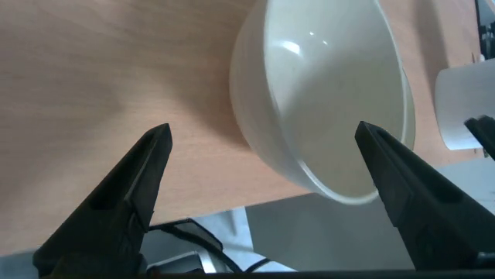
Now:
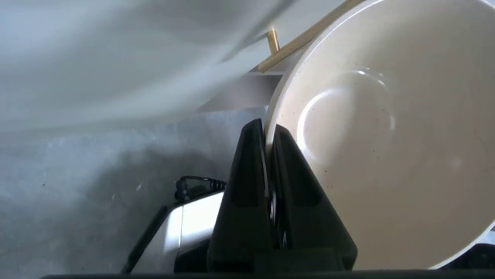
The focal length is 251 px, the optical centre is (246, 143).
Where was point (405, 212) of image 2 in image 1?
out of view
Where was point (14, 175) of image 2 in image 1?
out of view
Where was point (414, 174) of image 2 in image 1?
out of view
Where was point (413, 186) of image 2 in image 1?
out of view
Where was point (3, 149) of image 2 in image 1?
out of view
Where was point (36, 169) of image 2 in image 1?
out of view
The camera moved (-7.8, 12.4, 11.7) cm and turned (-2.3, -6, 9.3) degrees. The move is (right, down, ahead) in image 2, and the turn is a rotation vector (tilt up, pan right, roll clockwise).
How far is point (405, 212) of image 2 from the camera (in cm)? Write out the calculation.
In image 1: out of view, so can't triangulate
Depth by eye: about 15.8 cm
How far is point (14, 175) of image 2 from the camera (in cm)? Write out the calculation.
In image 1: out of view, so can't triangulate
Depth by eye: about 55.4 cm
